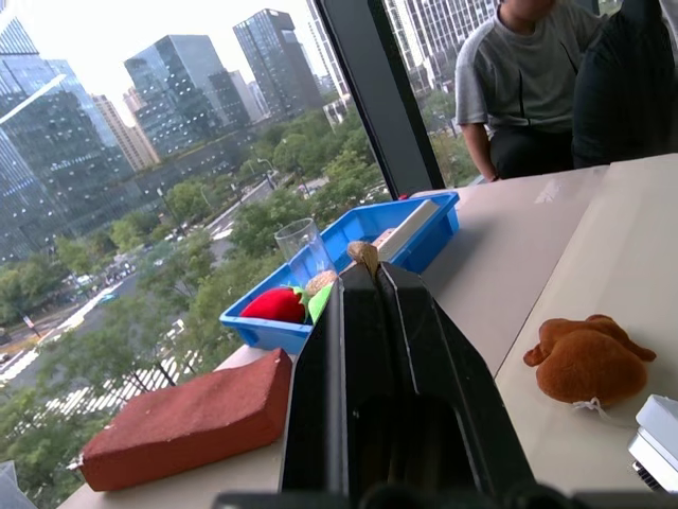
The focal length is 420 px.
real distance pixel (571, 213) to pixel (377, 152) (meters) ... 0.895
depth separation pixel (625, 306) to pixel (642, 141) (meters) ... 0.410
camera-to-pixel (491, 76) distance (meters) ... 1.209
pixel (337, 237) depth value (meters) ... 0.744
estimated 3D distance, pixel (631, 393) to pixel (625, 306) (meters) ... 0.114
